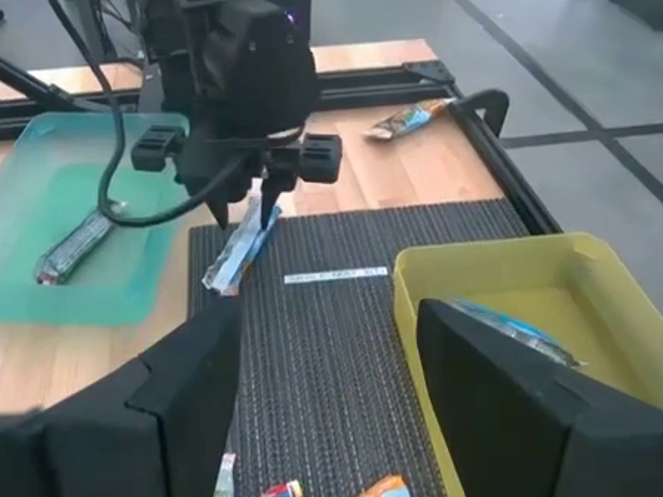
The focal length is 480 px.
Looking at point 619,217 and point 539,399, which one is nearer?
point 539,399

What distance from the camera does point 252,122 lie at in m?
0.327

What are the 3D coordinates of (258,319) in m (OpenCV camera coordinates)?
(-0.068, 0.065, 0.436)

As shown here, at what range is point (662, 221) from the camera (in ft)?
5.917

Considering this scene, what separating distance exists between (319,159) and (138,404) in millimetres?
352

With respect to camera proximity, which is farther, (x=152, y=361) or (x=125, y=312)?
(x=125, y=312)

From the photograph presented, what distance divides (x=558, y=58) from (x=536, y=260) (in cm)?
265.7

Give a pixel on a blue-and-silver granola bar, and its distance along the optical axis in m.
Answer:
[239,251], 0.466 m

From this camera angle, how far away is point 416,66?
72.7cm

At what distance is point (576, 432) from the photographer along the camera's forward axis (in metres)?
0.059

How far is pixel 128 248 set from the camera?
484 mm

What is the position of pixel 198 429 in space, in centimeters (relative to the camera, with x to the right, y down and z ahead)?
(-2.0, 2.7, 7.1)

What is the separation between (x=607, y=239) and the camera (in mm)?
1727

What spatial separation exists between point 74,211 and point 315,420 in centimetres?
36.2

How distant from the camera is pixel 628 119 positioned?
2269 millimetres

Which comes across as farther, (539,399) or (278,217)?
(278,217)

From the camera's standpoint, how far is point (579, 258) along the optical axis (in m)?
0.449
